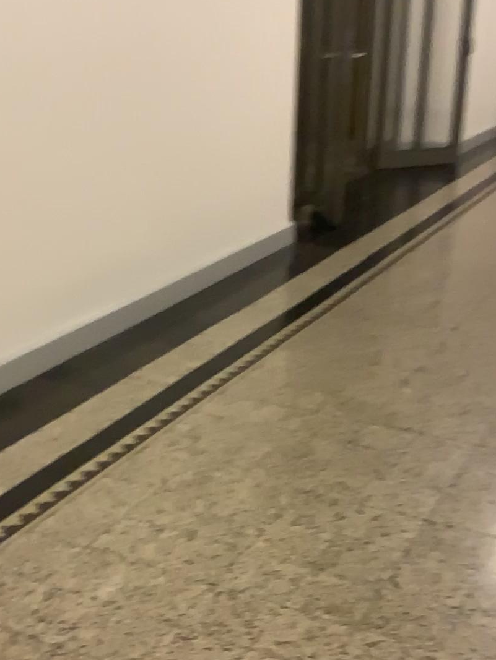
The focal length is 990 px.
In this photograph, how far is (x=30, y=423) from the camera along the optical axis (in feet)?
11.4

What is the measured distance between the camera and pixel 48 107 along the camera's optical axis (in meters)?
3.69

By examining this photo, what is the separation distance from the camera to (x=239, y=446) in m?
3.33

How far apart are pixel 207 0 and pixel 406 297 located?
1.68 metres

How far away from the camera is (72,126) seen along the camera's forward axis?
12.6 ft

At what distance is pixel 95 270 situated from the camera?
414 cm

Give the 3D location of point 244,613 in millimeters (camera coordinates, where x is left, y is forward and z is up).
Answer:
(9, 2413, -702)

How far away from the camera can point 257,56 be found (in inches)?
200

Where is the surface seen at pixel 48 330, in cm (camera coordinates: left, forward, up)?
(79, 392, 0)

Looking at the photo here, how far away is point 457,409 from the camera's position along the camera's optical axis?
3658 mm

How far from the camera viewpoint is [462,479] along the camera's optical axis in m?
3.12

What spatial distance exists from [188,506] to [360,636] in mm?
769

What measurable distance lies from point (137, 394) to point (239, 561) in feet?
4.04

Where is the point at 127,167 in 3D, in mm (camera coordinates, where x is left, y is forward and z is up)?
(506, 4223, 679)

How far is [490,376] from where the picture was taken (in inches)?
156
